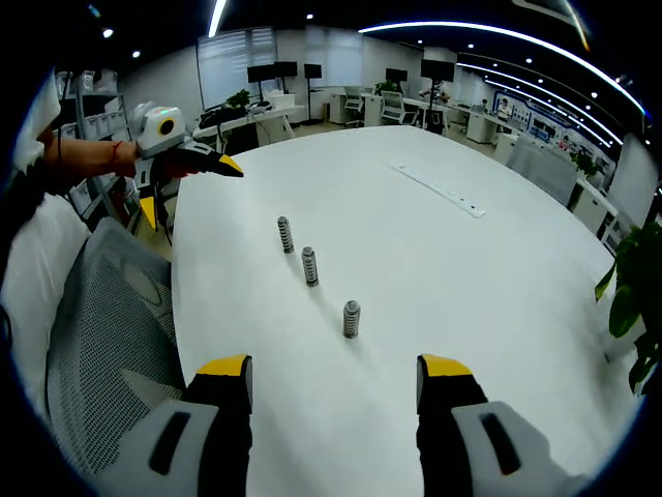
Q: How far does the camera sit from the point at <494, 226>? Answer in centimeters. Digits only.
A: 37.2
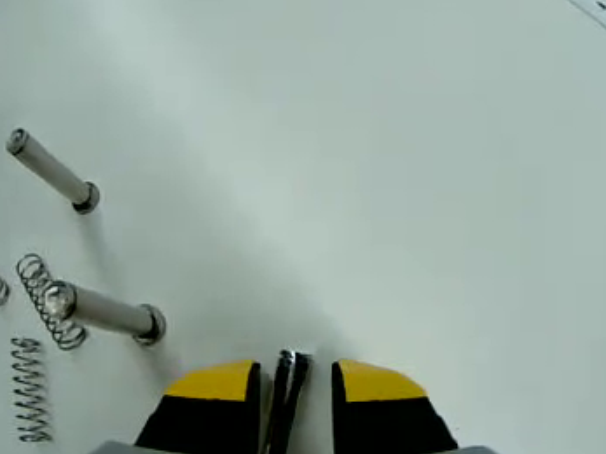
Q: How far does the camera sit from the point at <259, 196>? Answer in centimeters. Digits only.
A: 15.8
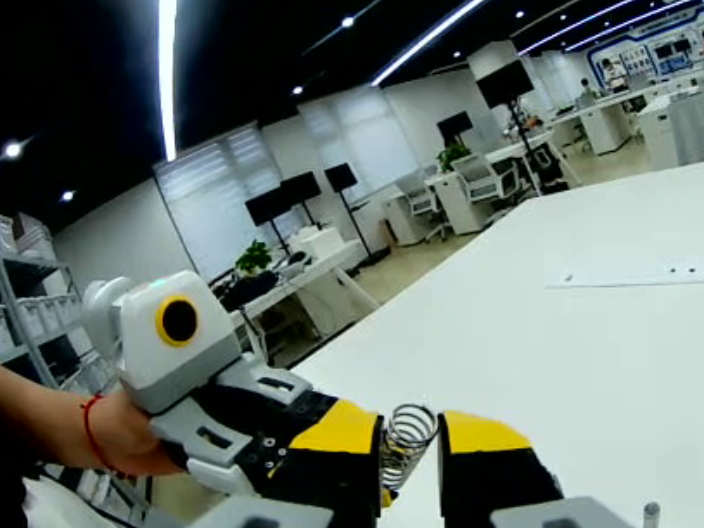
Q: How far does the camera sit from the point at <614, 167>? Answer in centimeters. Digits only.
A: 342.5
